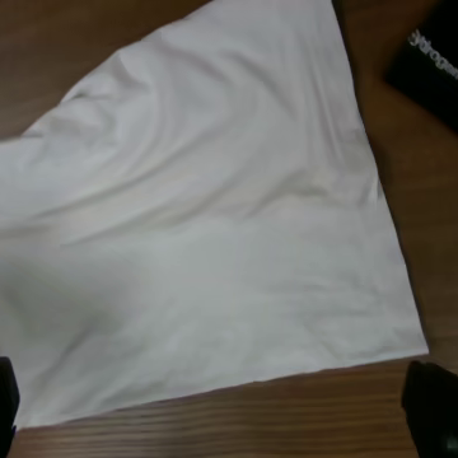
The small white logo near 419,42: how far above or below the gripper axis, as the wrist camera sees it, in cm? A rough figure will do. Just the number. Count up as positive. -> 7
How far should you strafe to line up with the white cloth near 148,248, in cm? A rough figure will do. Just the number. Use signs: + is right. -> -7
How far across, left or right, is the small white logo near 419,42 from the jaws, in cm? A rough figure will do. Just the number. Use signs: + is right. -> 14
how far do the fingers have to go forward to get to the white cloth near 148,248
Report lengths in cm. A rough figure will do. Just the number. -> 27
